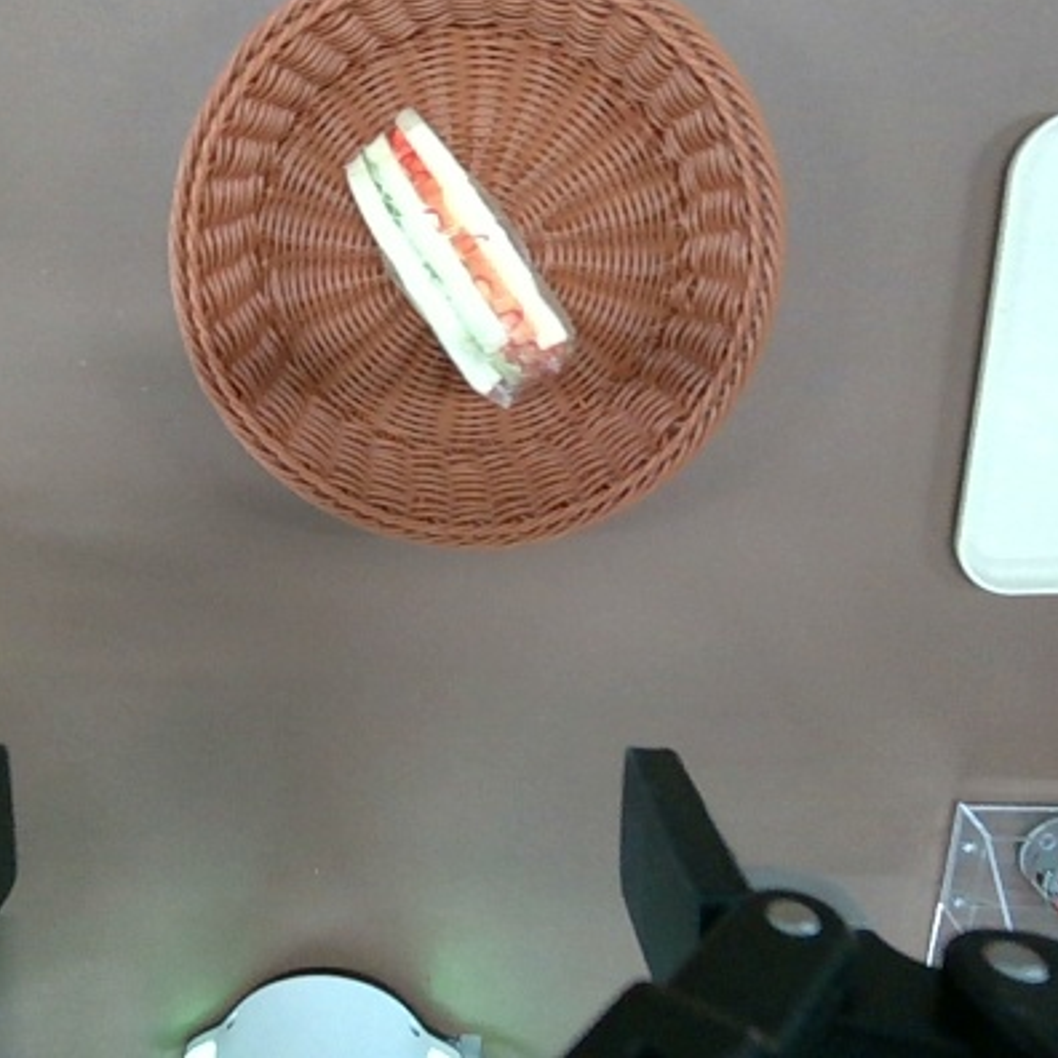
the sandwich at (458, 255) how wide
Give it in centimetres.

about 5.1 cm

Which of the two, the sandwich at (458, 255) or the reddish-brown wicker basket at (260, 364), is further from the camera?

the reddish-brown wicker basket

